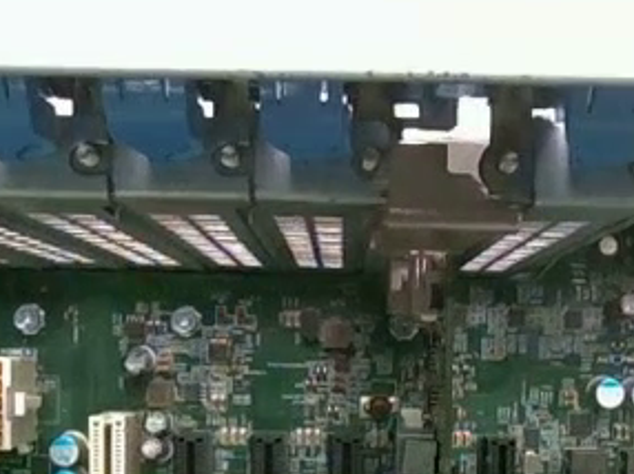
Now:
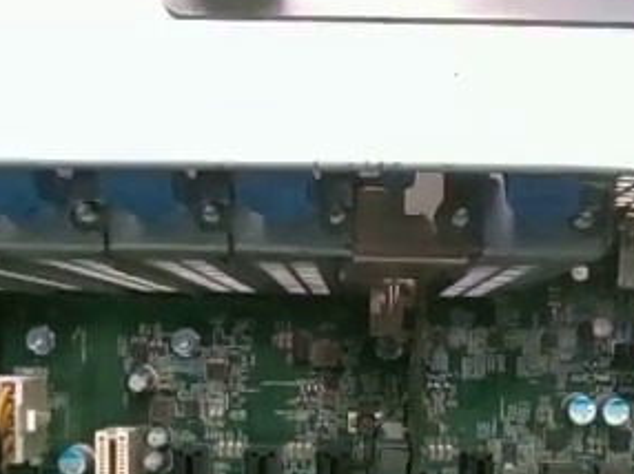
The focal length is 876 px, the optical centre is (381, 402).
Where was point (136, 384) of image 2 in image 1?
[133, 366]
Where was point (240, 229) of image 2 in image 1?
[262, 174]
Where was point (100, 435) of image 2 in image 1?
[95, 420]
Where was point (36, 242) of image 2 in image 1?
[30, 189]
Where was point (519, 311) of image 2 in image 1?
[542, 288]
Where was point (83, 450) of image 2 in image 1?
[75, 437]
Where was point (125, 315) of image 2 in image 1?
[121, 292]
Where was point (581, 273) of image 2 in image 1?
[610, 246]
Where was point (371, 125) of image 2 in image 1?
[434, 26]
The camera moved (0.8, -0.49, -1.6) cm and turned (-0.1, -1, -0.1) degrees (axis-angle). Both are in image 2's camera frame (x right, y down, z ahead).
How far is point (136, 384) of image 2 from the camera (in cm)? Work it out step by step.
Same point in image 1: (133, 366)
Lens distortion: small
Corrected for the turn = (133, 366) rotated by (0.1, 1, 0.1) degrees = (149, 364)
Disparity in y = 364 - 384 = -20 px
Pixels from centre = 364 - 402 = -38 px
Depth = (focal length * move down - pixels from centre * move ahead) / disparity = (876 * (-0.49) - (-38) * (-1.6)) / (-20) = (-429.24 - 60.8) / (-20) = -490.04 / (-20) = 24.5 cm
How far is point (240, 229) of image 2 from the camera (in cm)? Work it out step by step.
Same point in image 1: (262, 174)
Lens distortion: small
Corrected for the turn = (262, 174) rotated by (0.1, 1, 0.1) degrees = (278, 173)
Disparity in y = 173 - 229 = -56 px
Pixels from centre = 173 - 402 = -229 px
Depth = (focal length * move down - pixels from centre * move ahead) / disparity = (876 * (-0.49) - (-229) * (-1.6)) / (-56) = (-429.24 - 366.4) / (-56) = -795.64 / (-56) = 14.2 cm
